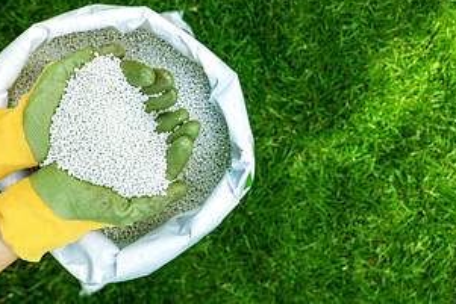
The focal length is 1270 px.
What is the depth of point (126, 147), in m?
1.367
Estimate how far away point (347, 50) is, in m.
1.584
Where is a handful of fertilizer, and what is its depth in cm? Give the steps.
Pixel: (121, 127)
Edges: (64, 93), (184, 165)
Apparent span = sqrt((184 - 64)^2 + (165 - 93)^2) = 140 px
Actual span: about 15.1 cm
Distance from the camera = focal length * actual span / apparent span = 1270 * 15.1 / 140 = 137.0 cm
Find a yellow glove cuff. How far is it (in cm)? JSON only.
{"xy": [31, 221], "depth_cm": 131.3}
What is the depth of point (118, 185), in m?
1.355
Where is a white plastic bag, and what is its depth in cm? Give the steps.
Pixel: (182, 226)
Edges: (82, 8), (179, 253)
Apparent span = sqrt((179 - 82)^2 + (253 - 8)^2) = 264 px
Actual span: about 29.1 cm
Distance from the camera = focal length * actual span / apparent span = 1270 * 29.1 / 264 = 140.0 cm
